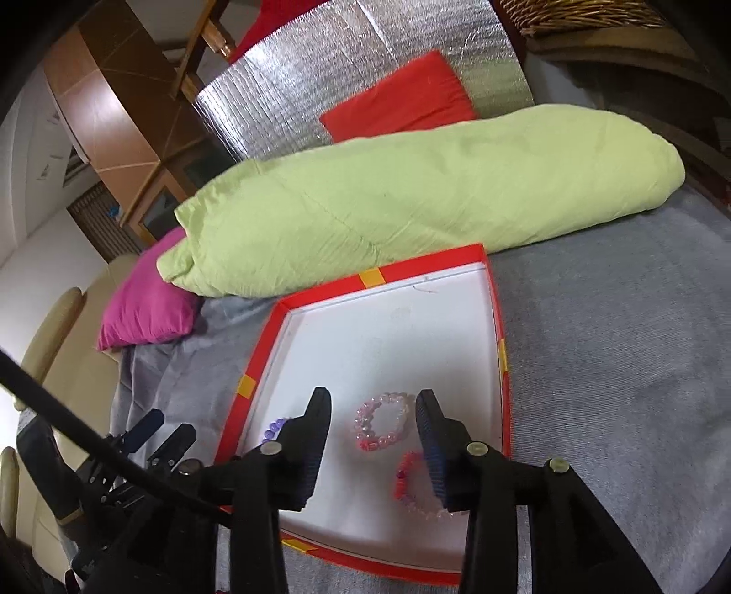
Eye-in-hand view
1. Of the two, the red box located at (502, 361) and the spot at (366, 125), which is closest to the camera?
the red box located at (502, 361)
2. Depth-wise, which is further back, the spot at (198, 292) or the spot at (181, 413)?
the spot at (198, 292)
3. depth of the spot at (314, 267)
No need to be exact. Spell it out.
thirty-five centimetres
